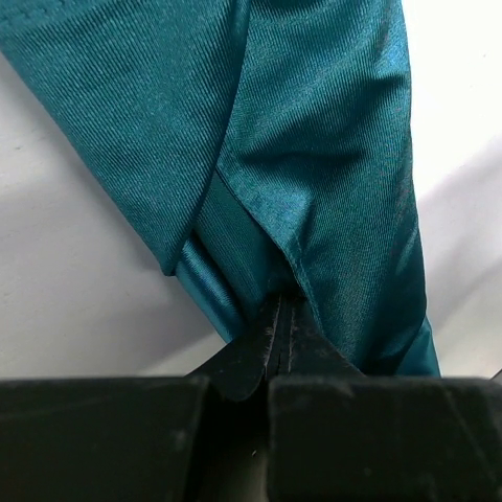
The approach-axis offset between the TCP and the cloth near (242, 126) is 0.5 in.
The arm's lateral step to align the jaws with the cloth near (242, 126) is 0.4 in to the left.
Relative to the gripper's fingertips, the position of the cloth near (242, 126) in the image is higher.
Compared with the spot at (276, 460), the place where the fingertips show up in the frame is higher.
